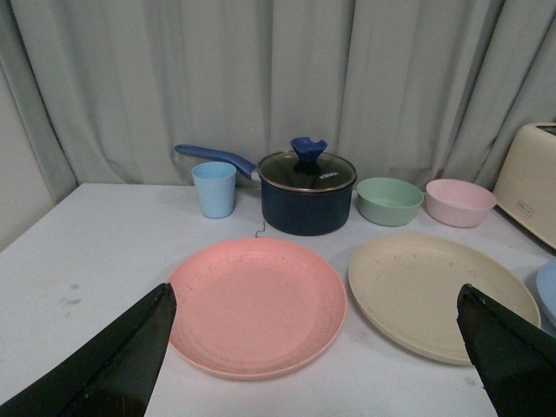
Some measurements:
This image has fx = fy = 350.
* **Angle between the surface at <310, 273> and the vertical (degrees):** 61
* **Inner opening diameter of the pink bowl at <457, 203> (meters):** 0.115
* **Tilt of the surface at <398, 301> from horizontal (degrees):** 2
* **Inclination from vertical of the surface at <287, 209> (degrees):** 7
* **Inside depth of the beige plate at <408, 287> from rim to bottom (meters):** 0.024
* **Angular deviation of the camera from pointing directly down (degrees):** 60
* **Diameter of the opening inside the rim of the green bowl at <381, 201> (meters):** 0.112
